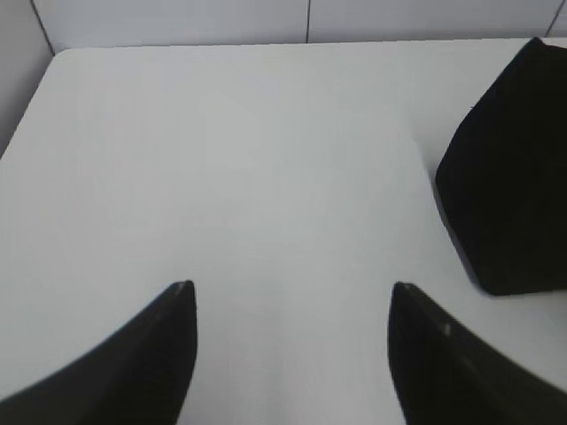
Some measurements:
How far does the spot at pixel (551, 152) lie from the point of view of this shot (centimeters)?
Answer: 30.2
How far does the spot at pixel (170, 402) lie from the point of view of this shot (centimeters)?
Answer: 9.9
How far does the spot at pixel (210, 22) lie from the point of view of this shot (centimeters)?
Answer: 63.8
How far does the spot at pixel (424, 185) lie from the point of view of this shot (centimeters)?
Answer: 46.4
How far does the spot at pixel (239, 335) lie from the point of view of this shot (centimeters)?
Answer: 34.4
